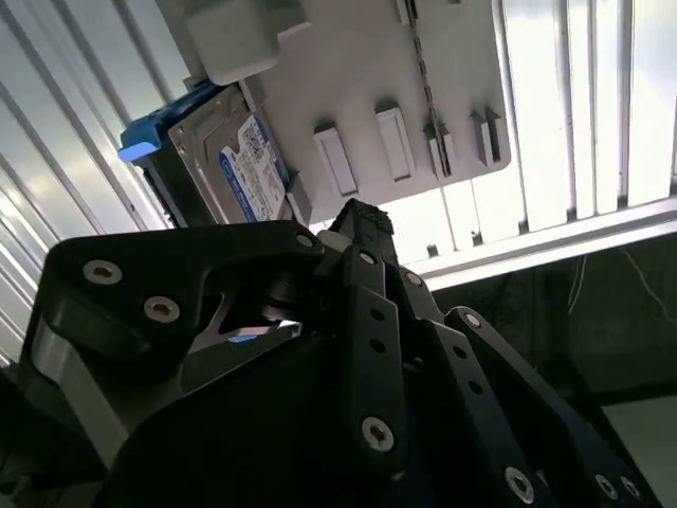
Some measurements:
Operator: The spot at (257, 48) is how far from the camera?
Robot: 0.161 m
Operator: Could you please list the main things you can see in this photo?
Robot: I can see a black robotic gripper, a hard drive with a blue-ended holder, a grey plate with raised blocks and slots, and a ridged metallic surface.
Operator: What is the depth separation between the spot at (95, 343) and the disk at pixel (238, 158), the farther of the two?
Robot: 0.167 m
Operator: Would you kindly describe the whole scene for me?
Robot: A black mechanical gripper with silver screws fills the lower part of the view, in front of a shiny, ridged metallic surface. On that surface is a grey plate with raised blocks and slots, and a hard drive with a printed label sits beside it. The area beyond the edge of the surface is dark.
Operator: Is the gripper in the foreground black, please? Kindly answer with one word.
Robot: Yes
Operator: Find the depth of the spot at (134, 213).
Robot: 0.368 m
